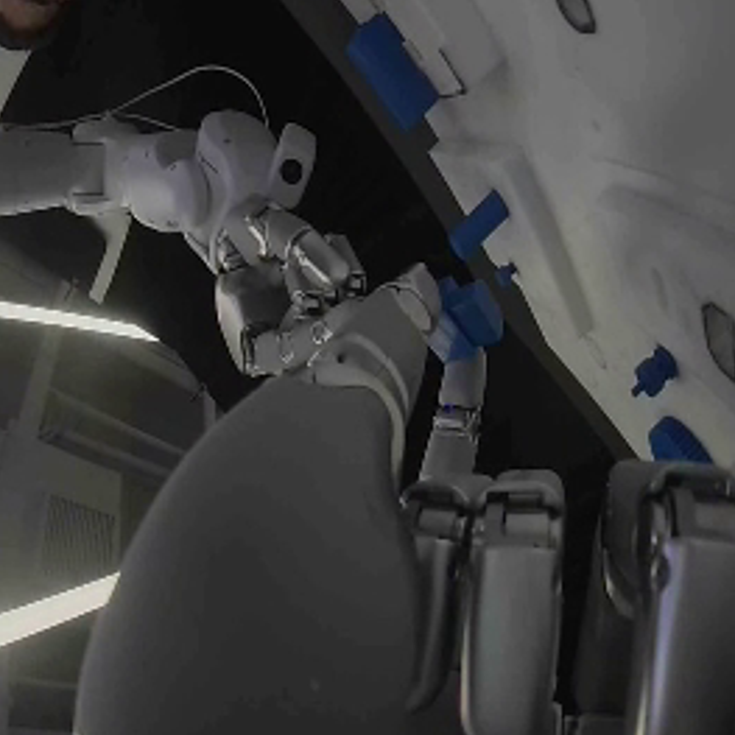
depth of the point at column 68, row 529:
1.74 meters
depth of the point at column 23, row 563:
1.43 meters
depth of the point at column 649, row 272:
0.11 meters
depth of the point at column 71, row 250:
1.05 meters
